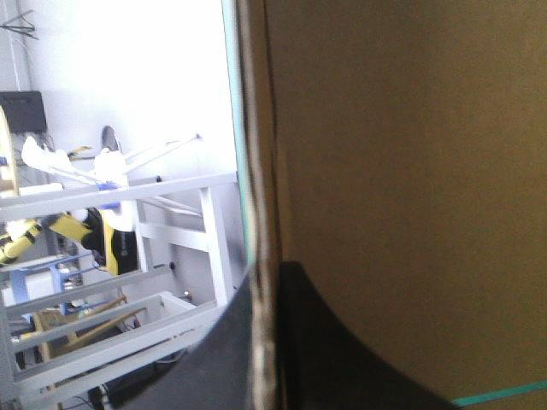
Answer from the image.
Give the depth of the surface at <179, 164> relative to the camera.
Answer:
I'd estimate 269.9cm.
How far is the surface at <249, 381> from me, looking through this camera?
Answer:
That's 6.6cm.
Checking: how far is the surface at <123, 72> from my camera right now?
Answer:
Depth: 316.8cm.
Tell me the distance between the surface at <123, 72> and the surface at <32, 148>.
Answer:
I get 106.5cm.
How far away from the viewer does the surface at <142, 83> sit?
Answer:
294.7cm or so.
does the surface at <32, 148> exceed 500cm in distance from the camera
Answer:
no
